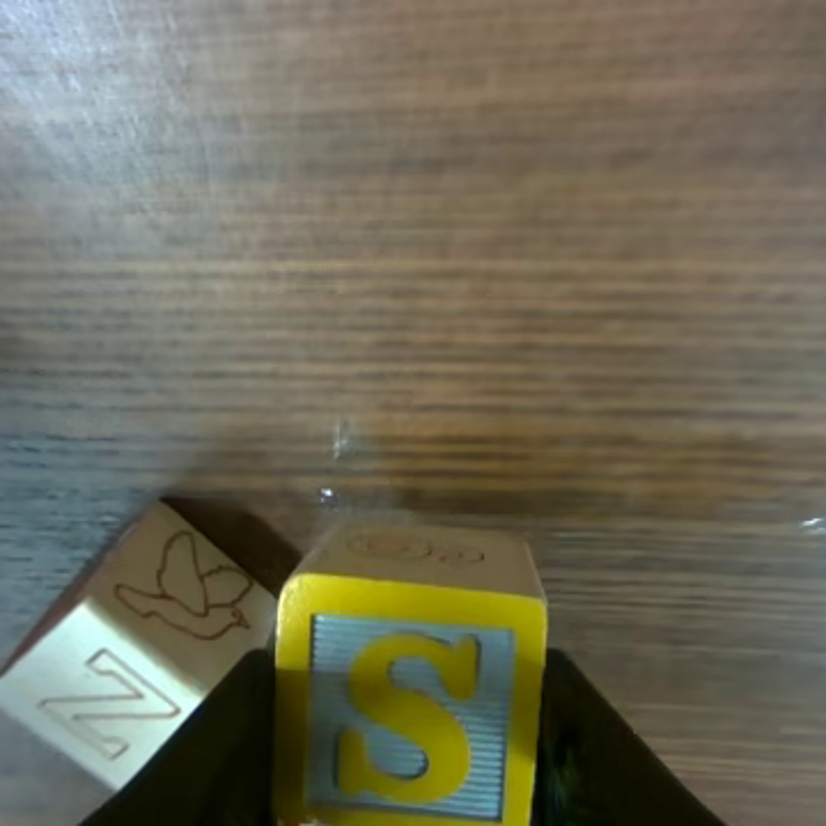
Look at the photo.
- Should the end effector go left or right so it's aligned with the cream cube located at 145,632?
= left
- How far forward until the jaws are level with the cream cube located at 145,632, in centimeters? Leave out the unit.
= 1.5
- how far r the fingers from the yellow cube located at 409,639
I need it in centimeters. Leave out the unit.
= 1.6
